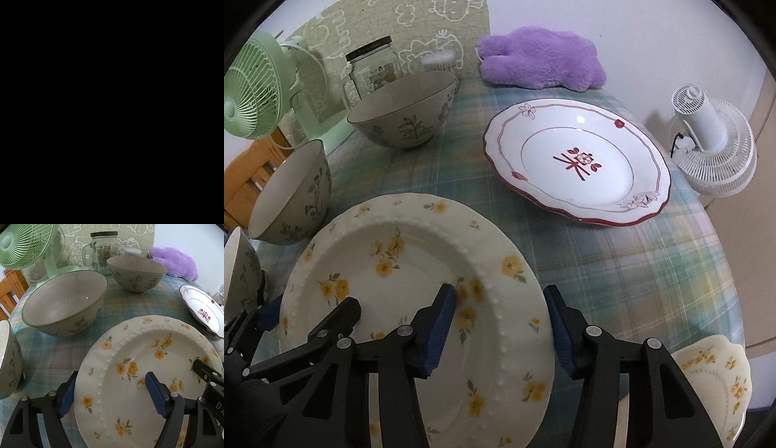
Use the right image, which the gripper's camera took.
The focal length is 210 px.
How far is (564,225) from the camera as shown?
16.0 centimetres

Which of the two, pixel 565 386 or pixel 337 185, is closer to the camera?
pixel 565 386

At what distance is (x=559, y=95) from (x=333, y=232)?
352mm

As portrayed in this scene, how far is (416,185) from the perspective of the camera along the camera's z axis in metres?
0.190

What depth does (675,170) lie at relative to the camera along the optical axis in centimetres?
19.1

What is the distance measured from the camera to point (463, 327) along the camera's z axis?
0.116m

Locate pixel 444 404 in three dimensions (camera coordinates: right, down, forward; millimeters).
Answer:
(-32, 99, 93)

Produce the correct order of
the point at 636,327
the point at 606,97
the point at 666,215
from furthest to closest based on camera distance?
the point at 606,97, the point at 666,215, the point at 636,327

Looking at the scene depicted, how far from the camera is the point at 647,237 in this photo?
0.495ft

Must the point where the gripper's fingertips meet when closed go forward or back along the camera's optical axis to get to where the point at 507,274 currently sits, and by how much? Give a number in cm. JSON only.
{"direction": "back", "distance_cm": 1.9}

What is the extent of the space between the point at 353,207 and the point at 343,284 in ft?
0.204

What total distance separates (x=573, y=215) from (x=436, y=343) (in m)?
0.105

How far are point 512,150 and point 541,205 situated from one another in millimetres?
79

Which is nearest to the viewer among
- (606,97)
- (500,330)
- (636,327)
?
(500,330)

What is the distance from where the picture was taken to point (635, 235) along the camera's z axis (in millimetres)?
152

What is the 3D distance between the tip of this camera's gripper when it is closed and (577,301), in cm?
5.2

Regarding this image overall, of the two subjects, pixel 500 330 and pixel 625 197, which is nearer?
pixel 500 330

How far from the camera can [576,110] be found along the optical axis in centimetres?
20.4

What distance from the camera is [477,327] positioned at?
110 millimetres

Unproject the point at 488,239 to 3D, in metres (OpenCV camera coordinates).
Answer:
(-0.006, 0.002, 0.122)

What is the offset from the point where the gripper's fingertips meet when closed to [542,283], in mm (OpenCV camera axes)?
(29, -5, 10)

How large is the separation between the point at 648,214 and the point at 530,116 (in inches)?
6.11

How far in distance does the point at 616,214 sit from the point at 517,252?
74 millimetres

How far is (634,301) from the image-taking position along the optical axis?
126 millimetres

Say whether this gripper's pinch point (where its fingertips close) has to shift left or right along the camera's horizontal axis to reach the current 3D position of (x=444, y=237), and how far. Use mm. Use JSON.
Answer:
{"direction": "left", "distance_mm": 34}

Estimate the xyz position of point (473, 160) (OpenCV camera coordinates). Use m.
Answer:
(-0.025, -0.075, 0.202)

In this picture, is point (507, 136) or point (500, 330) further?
point (507, 136)
